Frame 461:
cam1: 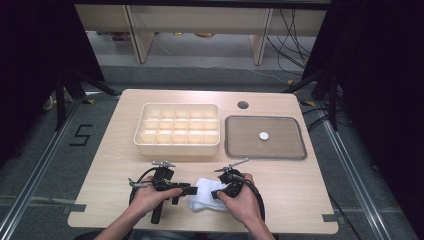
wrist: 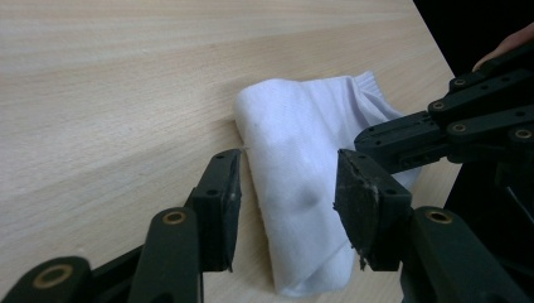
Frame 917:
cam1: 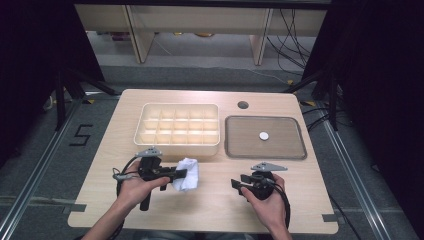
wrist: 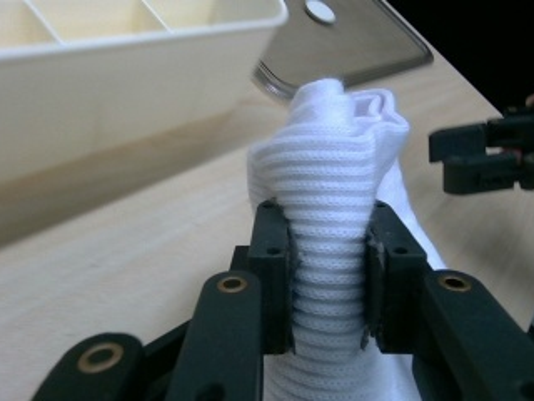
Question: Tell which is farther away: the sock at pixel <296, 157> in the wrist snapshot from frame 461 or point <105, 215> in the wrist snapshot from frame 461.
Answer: The sock at pixel <296, 157> in the wrist snapshot from frame 461

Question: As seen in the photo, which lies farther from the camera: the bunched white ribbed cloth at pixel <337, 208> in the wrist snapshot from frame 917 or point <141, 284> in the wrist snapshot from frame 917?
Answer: Point <141, 284> in the wrist snapshot from frame 917

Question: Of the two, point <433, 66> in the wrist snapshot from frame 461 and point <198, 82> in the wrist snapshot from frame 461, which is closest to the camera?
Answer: Point <198, 82> in the wrist snapshot from frame 461

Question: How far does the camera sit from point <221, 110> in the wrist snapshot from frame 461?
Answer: 13.8 cm

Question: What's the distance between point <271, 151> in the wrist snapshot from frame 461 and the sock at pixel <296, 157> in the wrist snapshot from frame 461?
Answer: 1.4 cm

